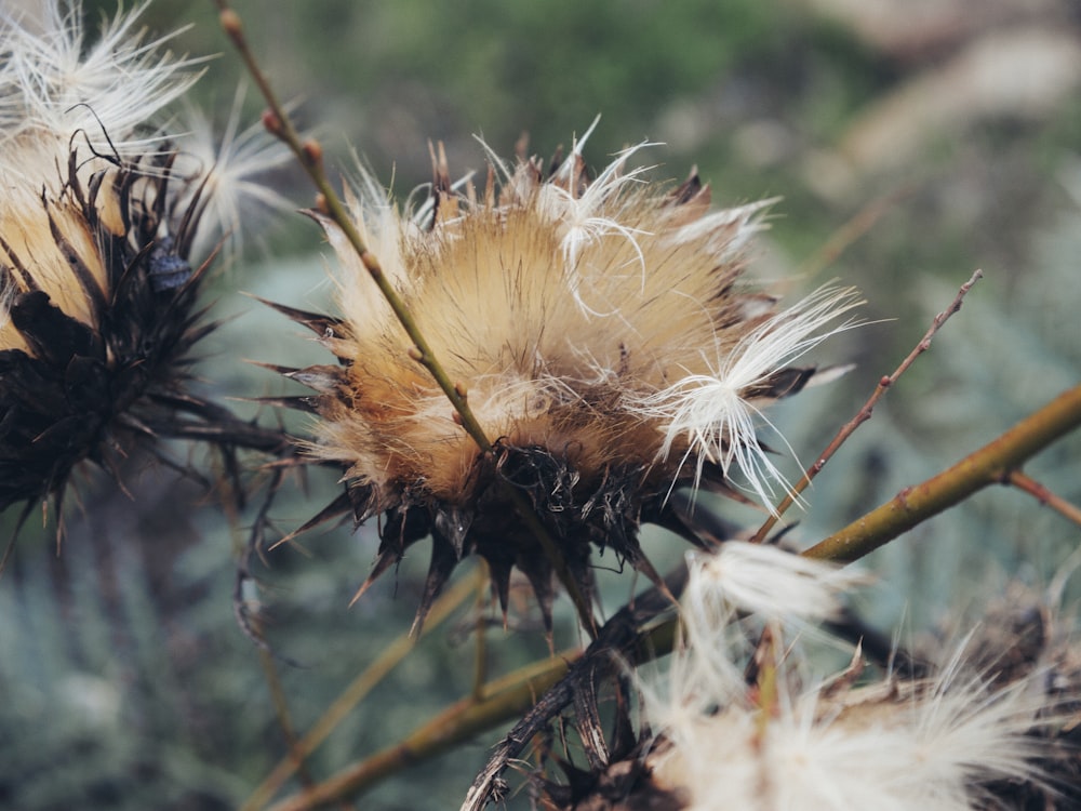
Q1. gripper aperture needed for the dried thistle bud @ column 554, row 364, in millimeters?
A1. 61 millimeters

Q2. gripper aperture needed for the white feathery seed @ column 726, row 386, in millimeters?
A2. 17 millimeters

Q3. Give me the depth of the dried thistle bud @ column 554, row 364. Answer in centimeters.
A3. 16 centimeters

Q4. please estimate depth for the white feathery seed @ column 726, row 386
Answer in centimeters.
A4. 16 centimeters

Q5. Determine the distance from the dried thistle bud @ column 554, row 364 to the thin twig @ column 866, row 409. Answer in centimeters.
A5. 3 centimeters

